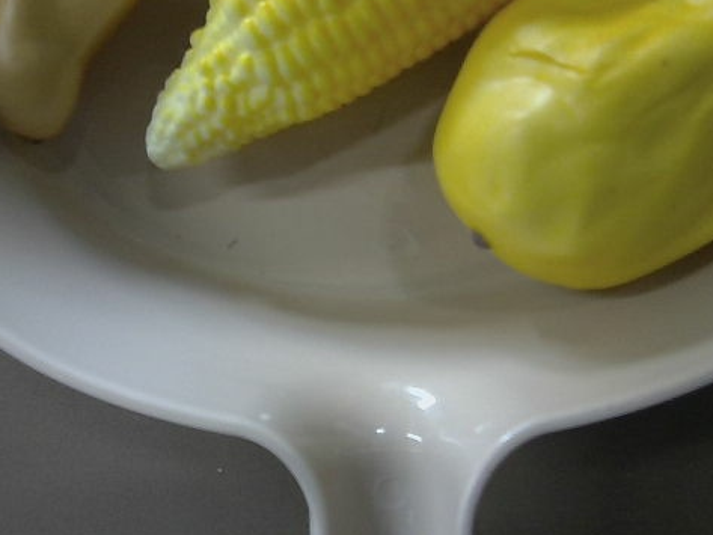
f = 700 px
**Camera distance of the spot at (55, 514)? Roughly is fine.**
Approx. 8 inches

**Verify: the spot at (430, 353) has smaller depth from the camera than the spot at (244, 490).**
Yes

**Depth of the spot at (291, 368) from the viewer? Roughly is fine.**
Approx. 6 inches

